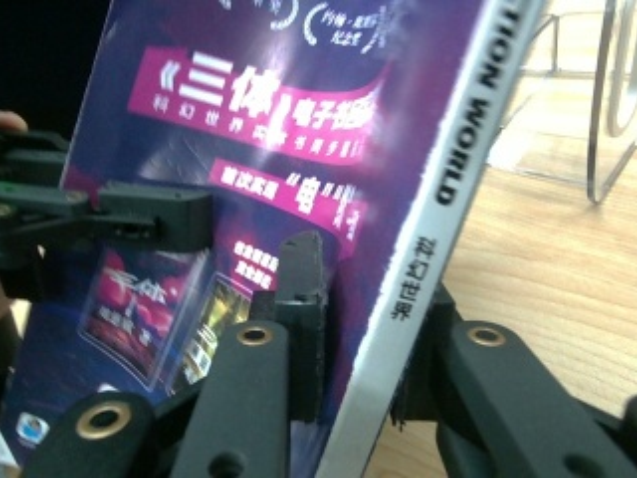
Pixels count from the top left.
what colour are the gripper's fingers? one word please black
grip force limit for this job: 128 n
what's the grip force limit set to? 128 n
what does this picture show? black gripper jaws are around a purple magazine or book with chinese text on its cover, above a light wooden surface.
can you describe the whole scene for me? a purple and blue magazine or book is tilted in the middle of the view, with black gripper parts around it and pink banners of chinese text on its cover. behind it is a light wood-grain surface with a clear, dark-edged object at the upper right. part of a person's hand shows at the left edge.
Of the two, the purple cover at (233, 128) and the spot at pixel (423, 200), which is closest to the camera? The spot at pixel (423, 200)
